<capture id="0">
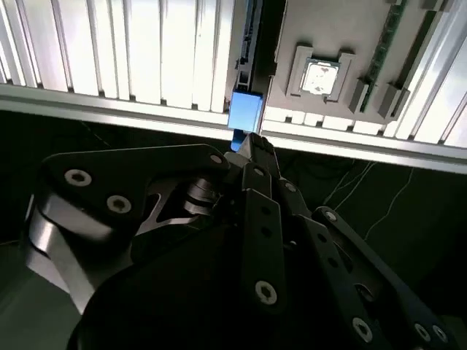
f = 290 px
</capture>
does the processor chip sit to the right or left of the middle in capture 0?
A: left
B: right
B
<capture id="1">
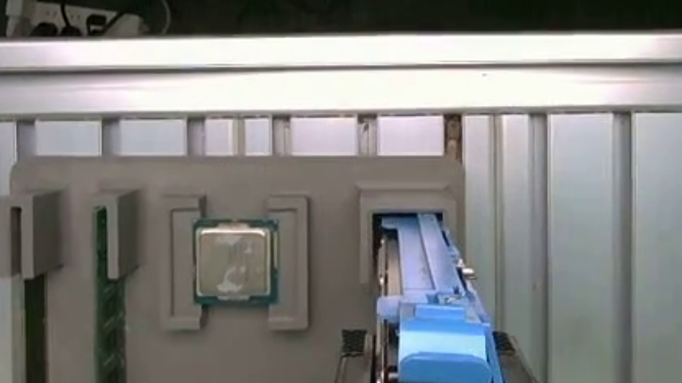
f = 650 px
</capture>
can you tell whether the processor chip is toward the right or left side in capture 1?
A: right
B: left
B
